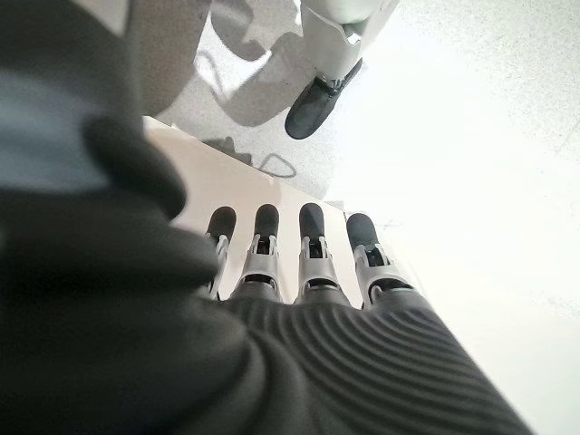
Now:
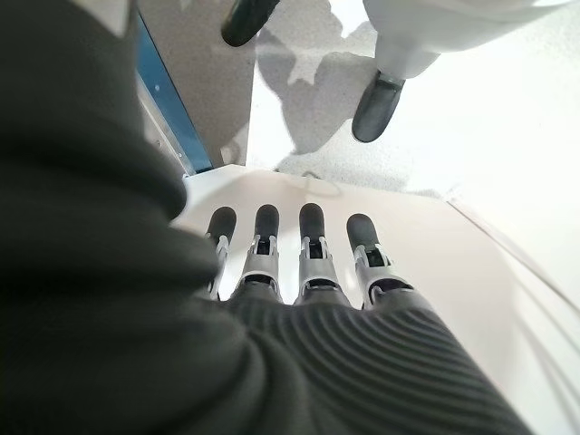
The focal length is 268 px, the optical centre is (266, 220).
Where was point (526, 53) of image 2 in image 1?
[454, 99]
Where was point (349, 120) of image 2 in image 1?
[285, 111]
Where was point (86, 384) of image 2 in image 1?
on the gripper
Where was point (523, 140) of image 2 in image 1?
[429, 178]
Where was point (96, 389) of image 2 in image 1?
on the gripper
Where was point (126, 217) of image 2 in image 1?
on the gripper
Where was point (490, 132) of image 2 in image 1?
[404, 163]
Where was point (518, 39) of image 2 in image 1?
[452, 84]
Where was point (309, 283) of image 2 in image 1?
on the gripper
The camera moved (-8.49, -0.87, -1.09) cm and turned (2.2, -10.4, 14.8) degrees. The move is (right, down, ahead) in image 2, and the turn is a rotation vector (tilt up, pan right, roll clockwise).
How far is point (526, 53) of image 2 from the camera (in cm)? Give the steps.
Same point in image 1: (454, 99)
Lens distortion: too large to triangulate
Depth by eye ≈ 45.4 cm
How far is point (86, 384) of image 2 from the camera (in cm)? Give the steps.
Same point in image 1: it moves with the camera, so can't triangulate
Depth by eye ≈ 4.3 cm
